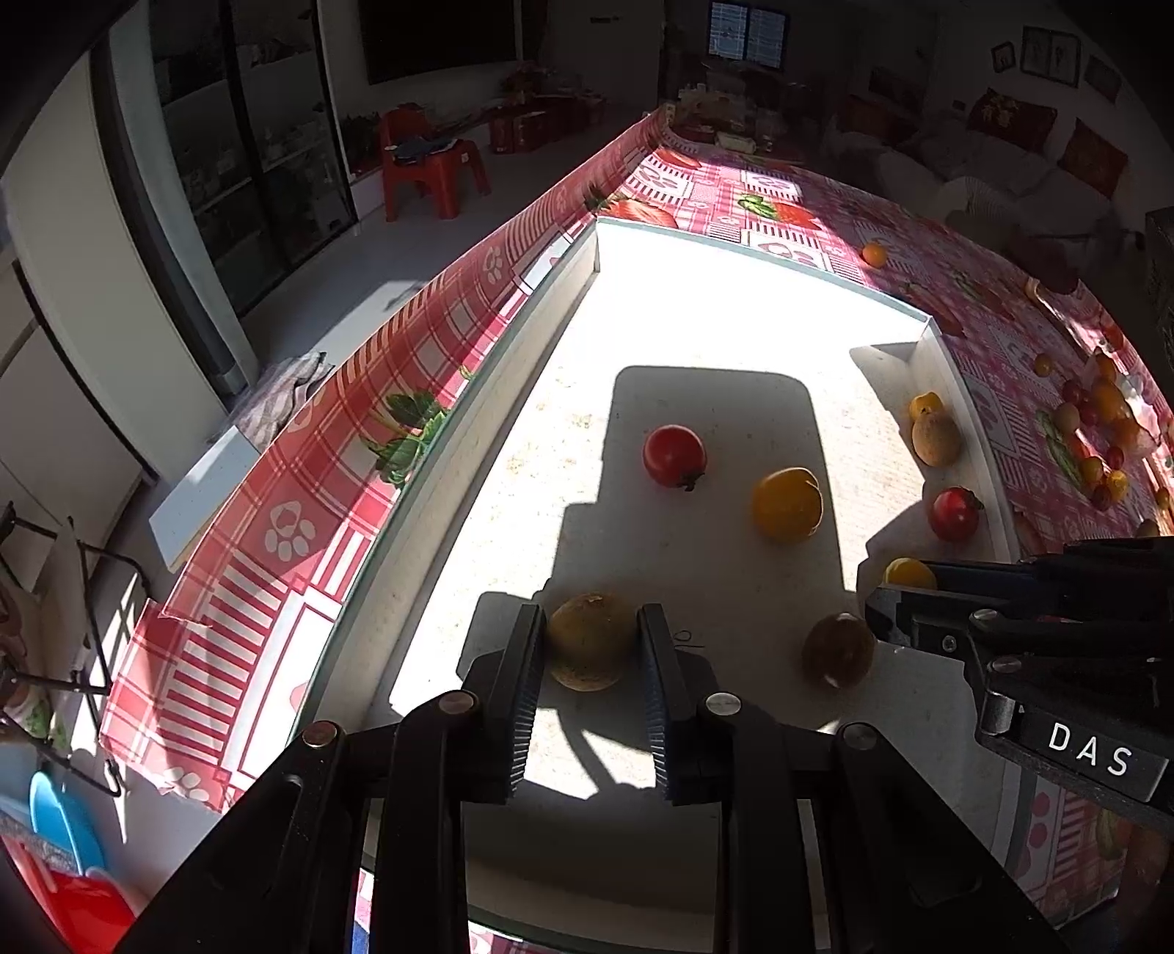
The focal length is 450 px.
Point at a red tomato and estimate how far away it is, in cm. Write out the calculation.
Position in the image: (674, 459)
Edge pixels: (643, 449), (707, 462)
Apparent span = sqrt((707 - 643)**2 + (462 - 449)**2) = 65 px
True span ~ 2.2 cm
Depth = focal length * true span / apparent span = 450 * 2.2 / 65 = 15.2 cm
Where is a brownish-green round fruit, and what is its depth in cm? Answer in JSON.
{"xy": [593, 627], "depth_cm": 10.6}
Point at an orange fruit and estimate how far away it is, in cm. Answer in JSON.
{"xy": [789, 501], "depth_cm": 13.4}
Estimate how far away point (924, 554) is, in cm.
14.6
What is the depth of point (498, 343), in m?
0.153
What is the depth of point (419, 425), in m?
0.160
